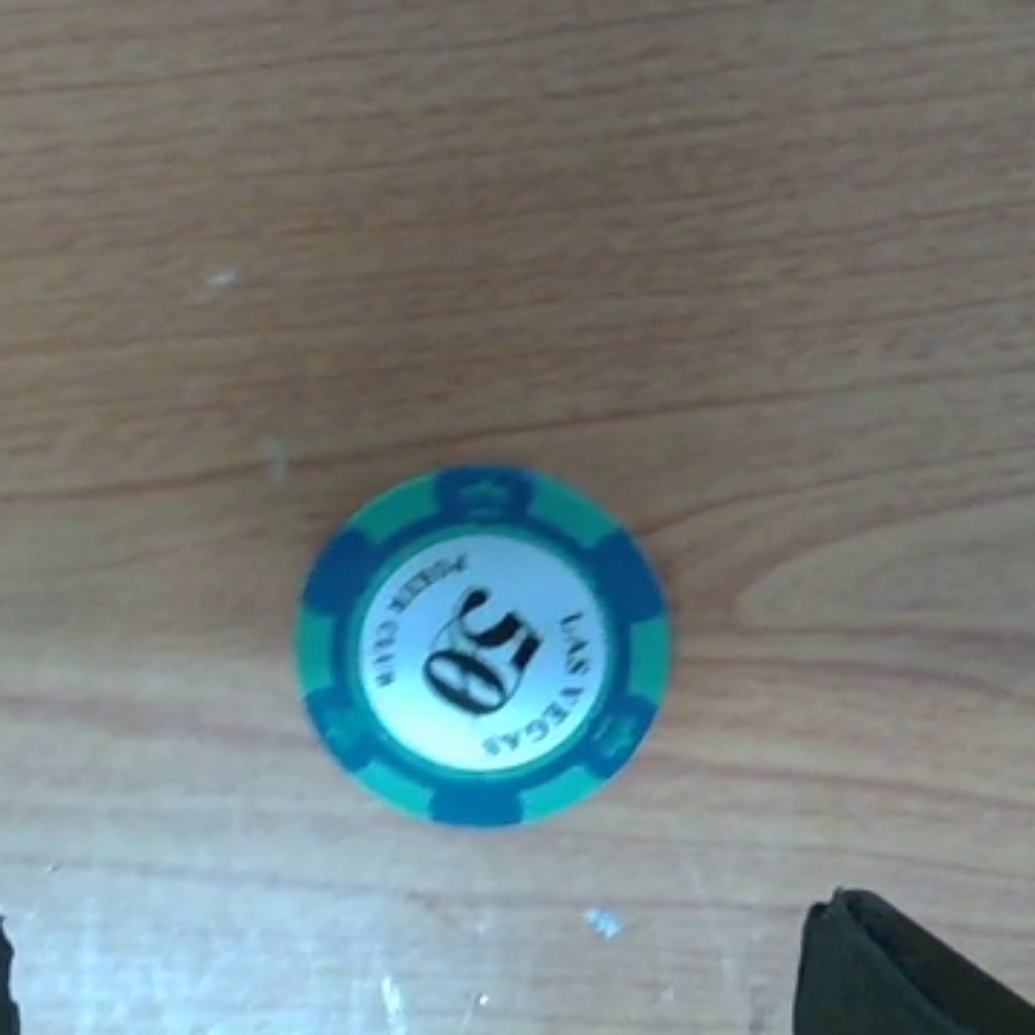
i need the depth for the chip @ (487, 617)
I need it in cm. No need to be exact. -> 12 cm
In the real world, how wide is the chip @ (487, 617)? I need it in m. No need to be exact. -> 0.04 m
